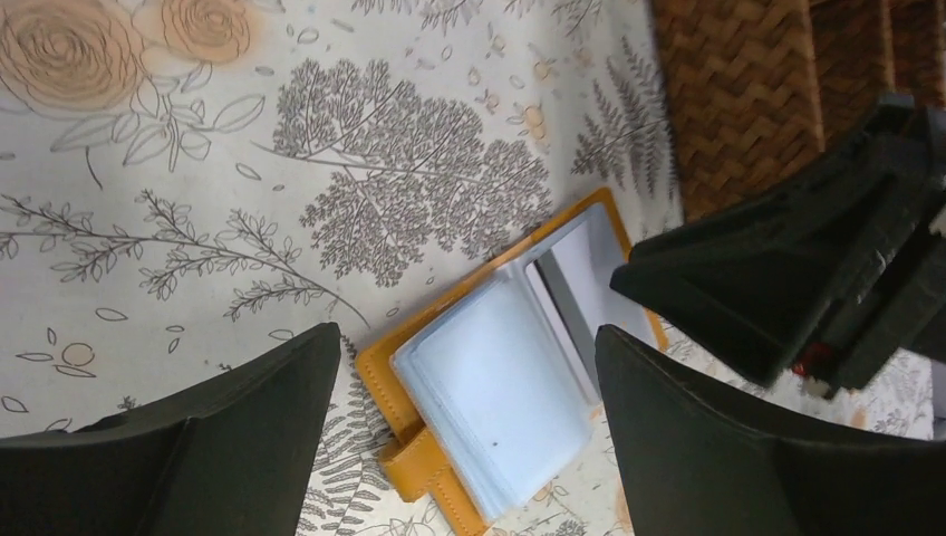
- In which direction and by how much should the end effector translate sideways to align with the leaf near (241, 112)?
- 80 mm to the left
- Do I correct left or right to get aligned with the card holder near (442, 382)?
- left
- Depth estimate for the card holder near (442, 382), please.
- 195 mm
- How far does the arm still need to advance before the fingertips are even with the leaf near (241, 112)?
- 69 mm
